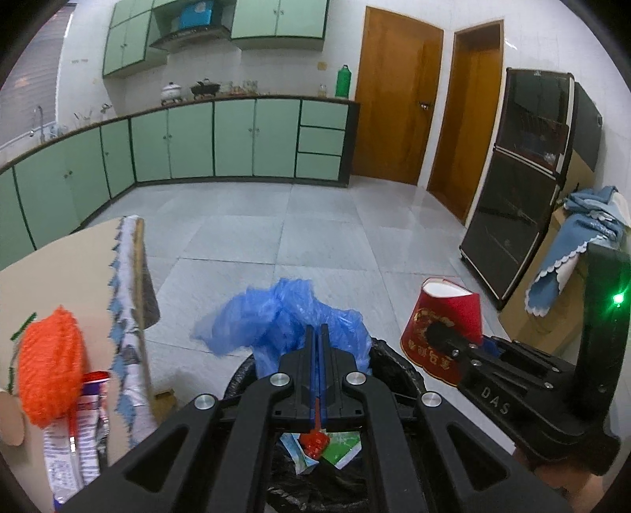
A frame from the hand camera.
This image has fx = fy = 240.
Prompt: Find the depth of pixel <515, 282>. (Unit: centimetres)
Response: 82.7 cm.

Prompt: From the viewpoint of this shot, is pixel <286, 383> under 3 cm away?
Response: No.

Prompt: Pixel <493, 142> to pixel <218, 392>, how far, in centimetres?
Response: 222.3 cm.

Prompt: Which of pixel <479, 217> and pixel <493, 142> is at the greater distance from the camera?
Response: Pixel <493, 142>.

